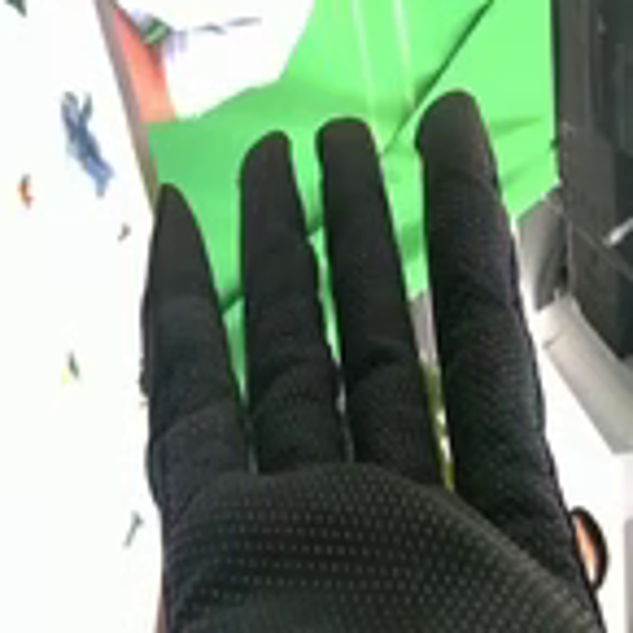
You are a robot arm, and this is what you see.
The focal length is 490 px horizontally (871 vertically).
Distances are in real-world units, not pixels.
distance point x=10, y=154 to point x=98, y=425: 10.2 centimetres.
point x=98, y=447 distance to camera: 31.0 centimetres.
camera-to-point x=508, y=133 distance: 168.4 centimetres.
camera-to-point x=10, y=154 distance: 27.5 centimetres.
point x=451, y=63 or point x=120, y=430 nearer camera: Point x=120, y=430.
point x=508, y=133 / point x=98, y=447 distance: 164.5 centimetres.
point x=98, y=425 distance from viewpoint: 31.4 centimetres.
